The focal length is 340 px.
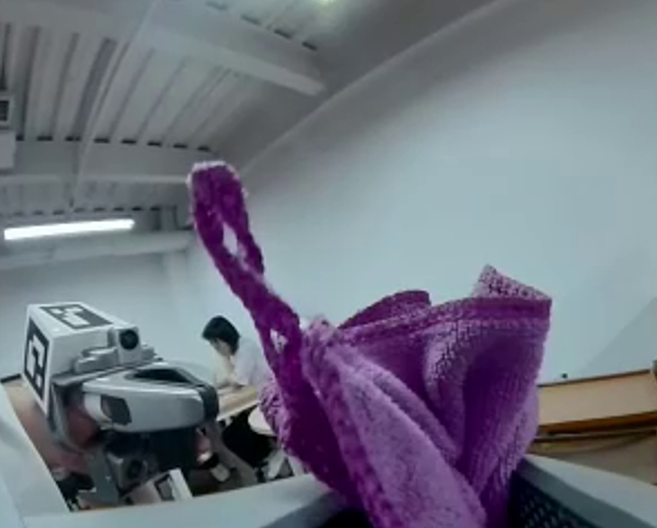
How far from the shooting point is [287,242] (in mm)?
3046

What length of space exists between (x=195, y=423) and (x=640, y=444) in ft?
3.37

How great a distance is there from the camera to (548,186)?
1.35 m

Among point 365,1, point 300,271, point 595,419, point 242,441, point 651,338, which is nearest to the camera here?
point 595,419

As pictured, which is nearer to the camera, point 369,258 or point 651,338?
point 651,338

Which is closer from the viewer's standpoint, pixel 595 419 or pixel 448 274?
pixel 595 419

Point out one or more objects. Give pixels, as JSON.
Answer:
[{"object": "cloth", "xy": [416, 432]}]

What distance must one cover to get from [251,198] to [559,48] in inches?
113.62

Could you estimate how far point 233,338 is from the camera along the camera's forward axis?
2.34m

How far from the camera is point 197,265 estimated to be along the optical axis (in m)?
4.18

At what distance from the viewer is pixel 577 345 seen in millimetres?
1291

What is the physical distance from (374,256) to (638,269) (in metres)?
1.60

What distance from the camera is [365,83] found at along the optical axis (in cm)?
214.0

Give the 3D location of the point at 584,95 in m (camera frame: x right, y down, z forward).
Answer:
(1.102, -0.845, 1.169)

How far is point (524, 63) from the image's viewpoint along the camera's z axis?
138.4 cm

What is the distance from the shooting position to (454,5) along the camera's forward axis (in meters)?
1.55

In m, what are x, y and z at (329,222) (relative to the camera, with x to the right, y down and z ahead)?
(0.003, -0.303, 2.567)

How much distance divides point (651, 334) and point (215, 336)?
8.228ft
